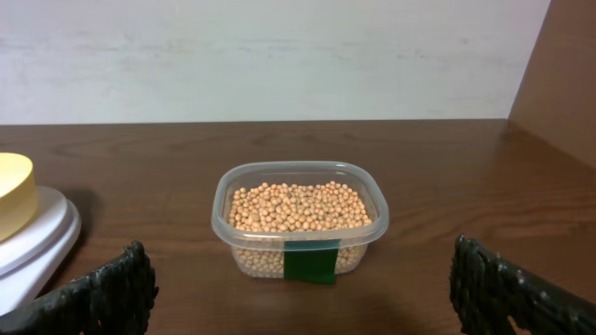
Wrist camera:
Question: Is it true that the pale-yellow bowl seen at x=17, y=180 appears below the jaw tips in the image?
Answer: No.

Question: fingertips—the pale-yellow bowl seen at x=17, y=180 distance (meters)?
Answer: ~0.316 meters.

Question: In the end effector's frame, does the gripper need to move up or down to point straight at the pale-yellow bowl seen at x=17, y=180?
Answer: Down.

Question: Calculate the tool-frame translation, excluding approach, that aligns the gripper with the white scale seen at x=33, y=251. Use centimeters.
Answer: Left by 23.6 centimeters, down by 11.1 centimeters.

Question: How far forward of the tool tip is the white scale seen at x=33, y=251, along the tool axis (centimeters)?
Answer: ~14.0 centimeters.

